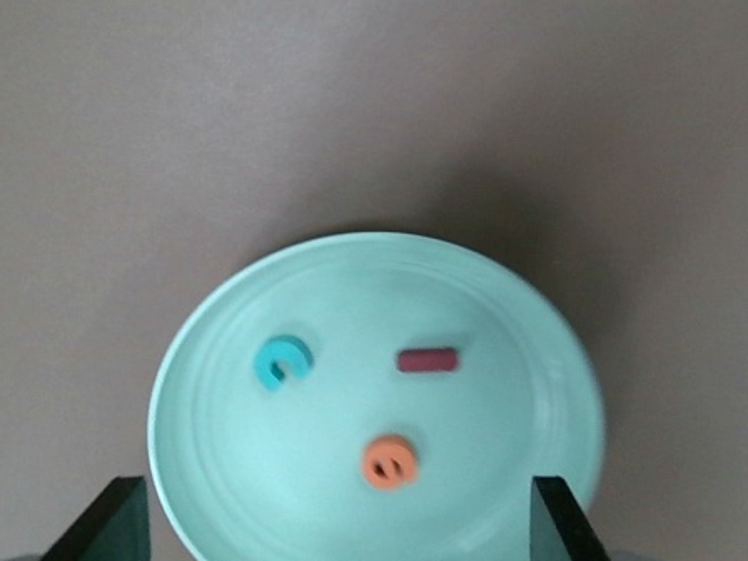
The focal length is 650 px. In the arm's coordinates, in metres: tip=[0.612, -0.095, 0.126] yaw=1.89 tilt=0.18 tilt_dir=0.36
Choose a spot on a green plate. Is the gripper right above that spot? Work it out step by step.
Green plate: at (226, 506)
Where the gripper would land: (356, 311)
Error right in the image ≈ -0.064 m
Error up in the image ≈ -0.093 m
Image right, in the arm's axes = (cos(yaw), sin(yaw)) = (cos(1.89), sin(1.89)) = (-0.314, 0.949)
Image up, in the arm's axes = (-sin(yaw), cos(yaw)) = (-0.949, -0.314)
Move = error right × image right + error up × image up = -0.064 × (-0.314, 0.949) + (-0.093) × (-0.949, -0.314) = (0.108, -0.032) m
Goal = tip + move = (0.612, -0.095) + (0.108, -0.032) = (0.720, -0.127) m
Distance to move = √(0.108² + (-0.032)²) = 0.113 m
Lined up (within 0.02 m)? 0.113 ≥ 0.02, so no
